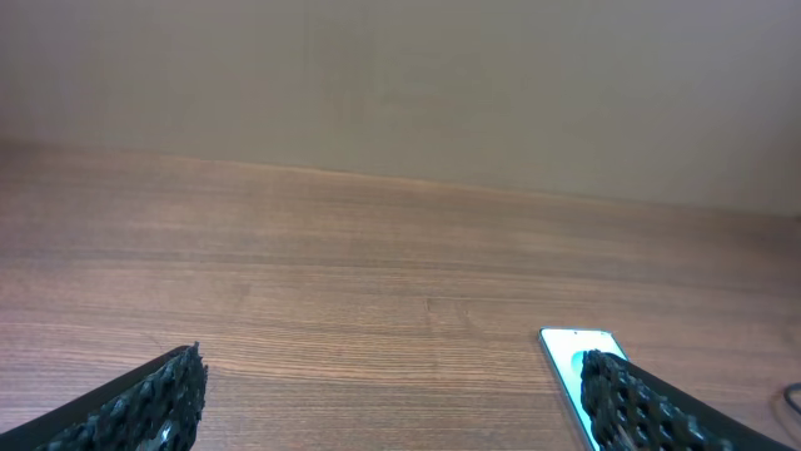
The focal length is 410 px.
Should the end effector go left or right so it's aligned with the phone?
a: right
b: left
a
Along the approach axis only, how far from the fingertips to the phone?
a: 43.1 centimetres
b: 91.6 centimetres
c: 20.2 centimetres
c
